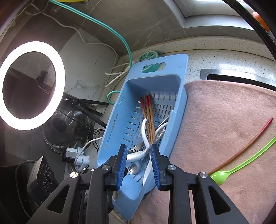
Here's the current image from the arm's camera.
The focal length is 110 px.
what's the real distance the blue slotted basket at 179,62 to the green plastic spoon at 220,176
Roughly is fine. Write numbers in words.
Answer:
Two hundred twenty-nine millimetres.
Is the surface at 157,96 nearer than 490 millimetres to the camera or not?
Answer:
Yes.
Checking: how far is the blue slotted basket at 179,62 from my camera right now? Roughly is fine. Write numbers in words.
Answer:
One hundred eighty-eight millimetres.
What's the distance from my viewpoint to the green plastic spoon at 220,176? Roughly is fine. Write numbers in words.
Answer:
One hundred eighteen millimetres.
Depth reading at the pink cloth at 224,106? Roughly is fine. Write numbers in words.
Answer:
One hundred fifty millimetres.
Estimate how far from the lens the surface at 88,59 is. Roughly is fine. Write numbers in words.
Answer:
Three hundred seventy-five millimetres.
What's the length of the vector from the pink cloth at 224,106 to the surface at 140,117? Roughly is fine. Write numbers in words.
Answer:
Two hundred twenty-six millimetres.
